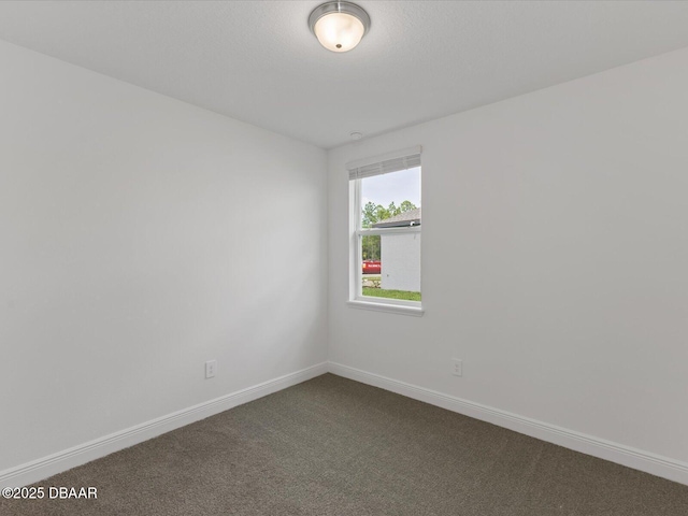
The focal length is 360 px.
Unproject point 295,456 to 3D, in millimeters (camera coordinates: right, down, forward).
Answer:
(-306, 1242, 2250)

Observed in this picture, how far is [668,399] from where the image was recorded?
2033 millimetres

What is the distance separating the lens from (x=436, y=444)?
2375 millimetres

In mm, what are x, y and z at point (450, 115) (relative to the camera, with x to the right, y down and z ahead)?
(854, -1137, 2867)

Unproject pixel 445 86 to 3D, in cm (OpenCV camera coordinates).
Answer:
(68, -114, 240)

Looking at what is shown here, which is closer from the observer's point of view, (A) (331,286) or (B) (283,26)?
(B) (283,26)

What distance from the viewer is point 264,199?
321 centimetres

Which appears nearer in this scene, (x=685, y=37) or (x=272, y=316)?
(x=685, y=37)

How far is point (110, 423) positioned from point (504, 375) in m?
2.68

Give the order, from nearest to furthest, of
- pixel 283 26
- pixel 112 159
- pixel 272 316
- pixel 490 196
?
pixel 283 26 → pixel 112 159 → pixel 490 196 → pixel 272 316

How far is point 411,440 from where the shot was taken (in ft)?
7.98

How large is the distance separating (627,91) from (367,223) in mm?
2197

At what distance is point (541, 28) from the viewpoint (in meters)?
1.79

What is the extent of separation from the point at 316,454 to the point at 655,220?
8.03ft

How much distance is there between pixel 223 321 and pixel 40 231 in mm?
1321

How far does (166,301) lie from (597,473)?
291 cm

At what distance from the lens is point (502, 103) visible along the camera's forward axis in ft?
8.57

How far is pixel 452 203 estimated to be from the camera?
289 cm

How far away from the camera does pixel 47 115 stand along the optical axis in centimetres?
204

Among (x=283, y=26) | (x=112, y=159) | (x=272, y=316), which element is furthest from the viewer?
(x=272, y=316)

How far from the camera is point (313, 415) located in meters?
2.81

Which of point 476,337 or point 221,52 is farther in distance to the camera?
point 476,337

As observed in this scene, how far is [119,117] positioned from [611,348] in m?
3.41
